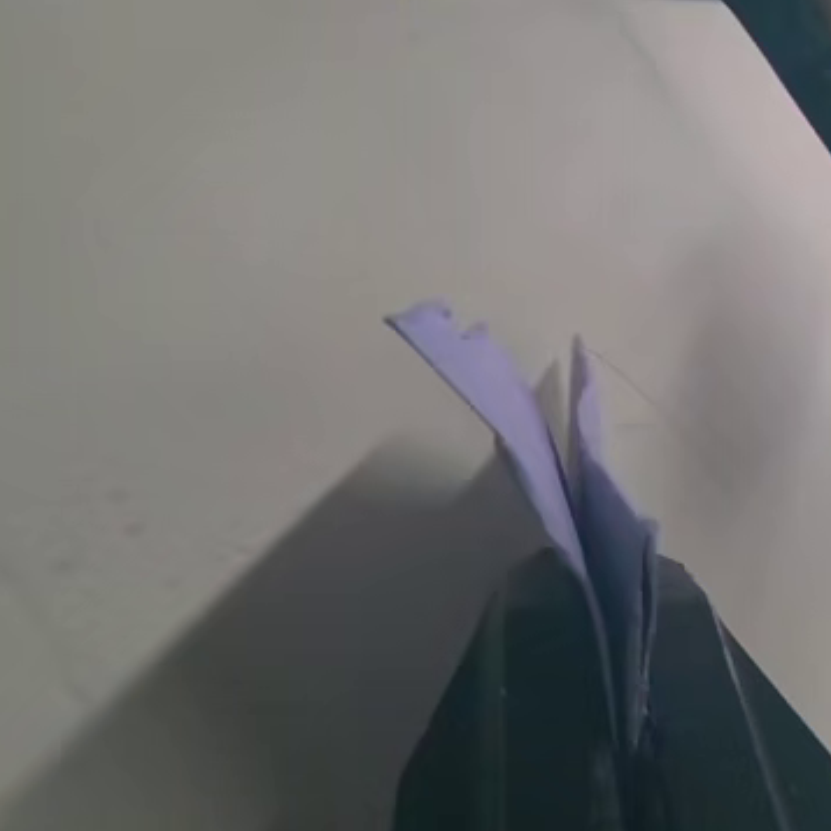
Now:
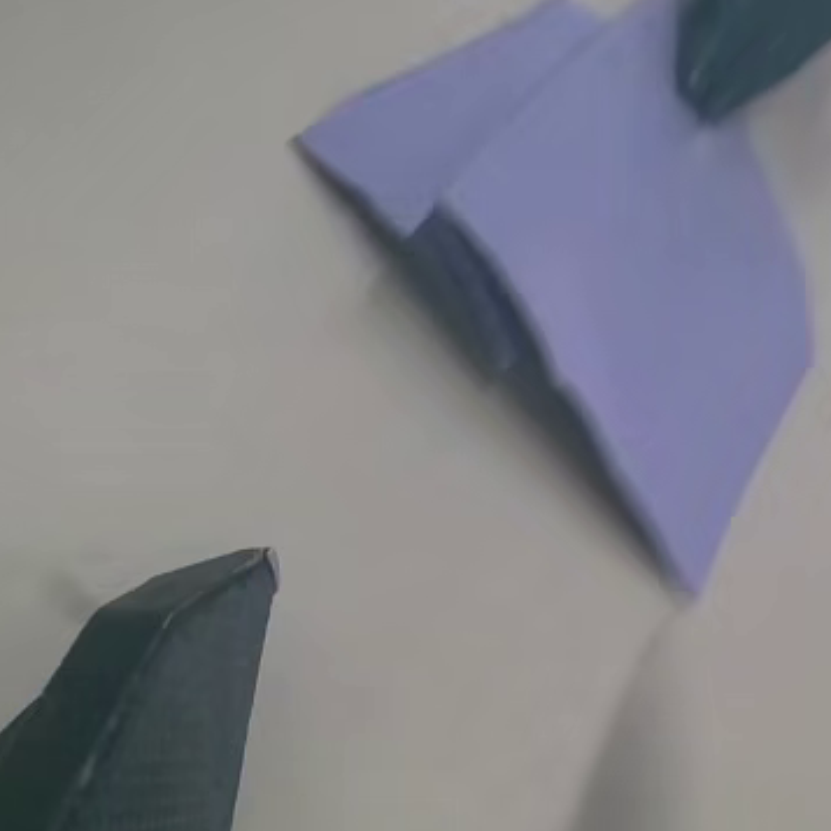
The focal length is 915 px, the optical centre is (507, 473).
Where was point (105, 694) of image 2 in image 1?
on the gripper
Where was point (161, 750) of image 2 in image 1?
on the gripper
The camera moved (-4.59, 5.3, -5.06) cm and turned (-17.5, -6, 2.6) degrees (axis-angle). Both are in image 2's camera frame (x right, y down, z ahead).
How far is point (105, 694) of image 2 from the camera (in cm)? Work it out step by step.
In image 1: it moves with the camera, so can't triangulate
Estimated depth ≈ 6.5 cm
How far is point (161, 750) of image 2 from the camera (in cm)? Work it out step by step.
In image 1: it moves with the camera, so can't triangulate
Estimated depth ≈ 7.0 cm
